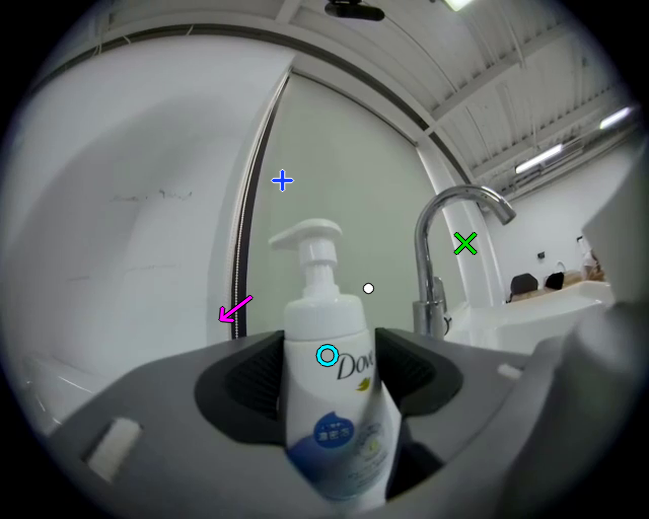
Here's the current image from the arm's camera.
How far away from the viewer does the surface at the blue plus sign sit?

approximately 14.1 in

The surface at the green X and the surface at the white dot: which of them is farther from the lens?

the surface at the green X

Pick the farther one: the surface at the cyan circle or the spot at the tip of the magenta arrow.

the spot at the tip of the magenta arrow

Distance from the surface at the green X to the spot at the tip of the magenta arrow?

approximately 61.3 in

